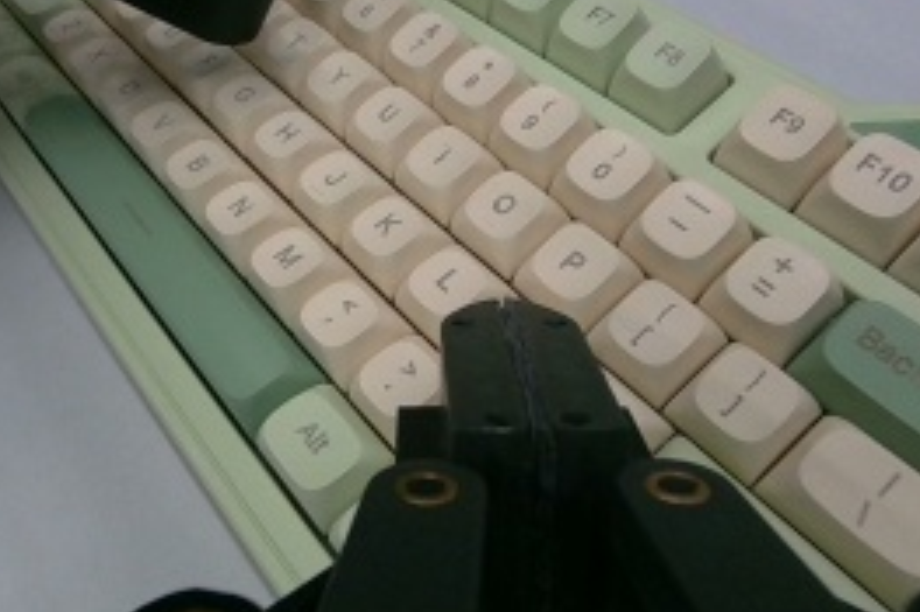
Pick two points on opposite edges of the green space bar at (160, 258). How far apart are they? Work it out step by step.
Physical size ≈ 1.7 cm
Edge pixels: (133, 279), (197, 231)
Size in the image = √((197 - 133)² + (279 - 231)²) = 80 px
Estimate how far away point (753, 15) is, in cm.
20.9
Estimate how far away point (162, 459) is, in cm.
16.8
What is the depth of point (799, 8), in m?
0.207
